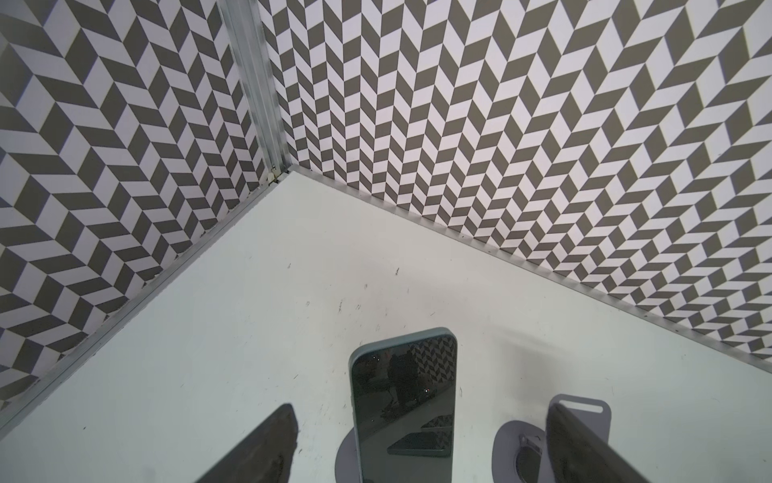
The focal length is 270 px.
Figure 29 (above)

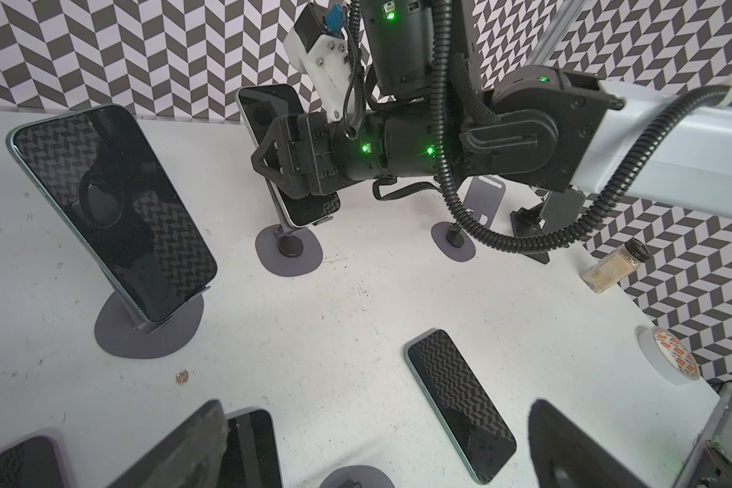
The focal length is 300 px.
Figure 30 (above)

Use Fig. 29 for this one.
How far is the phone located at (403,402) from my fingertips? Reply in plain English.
The phone located at (403,402) is 9.8 centimeters away.
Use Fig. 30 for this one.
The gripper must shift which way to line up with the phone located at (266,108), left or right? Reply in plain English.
My answer: left.
